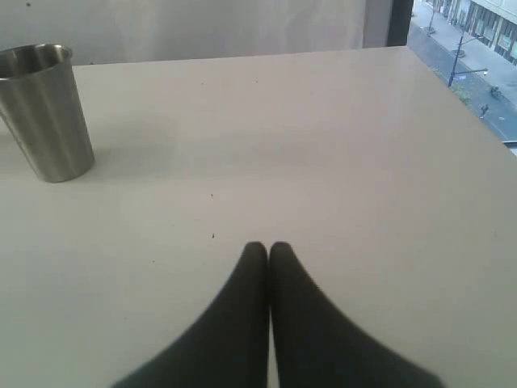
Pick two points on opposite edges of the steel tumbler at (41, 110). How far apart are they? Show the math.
True span: about 14.6 cm
Endpoints: (27, 45), (57, 182)
Apparent span = sqrt((57 - 27)^2 + (182 - 45)^2) = 140 px
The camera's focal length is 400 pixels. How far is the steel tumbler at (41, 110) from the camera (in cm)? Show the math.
Distance from the camera = focal length * true span / apparent span = 400 * 14.6 / 140 = 41.7 cm
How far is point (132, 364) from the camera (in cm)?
26.5
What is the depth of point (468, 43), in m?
2.561
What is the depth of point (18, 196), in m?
0.418
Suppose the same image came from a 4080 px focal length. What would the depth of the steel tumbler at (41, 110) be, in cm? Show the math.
Distance from the camera = focal length * true span / apparent span = 4080 * 14.6 / 140 = 425.5 cm
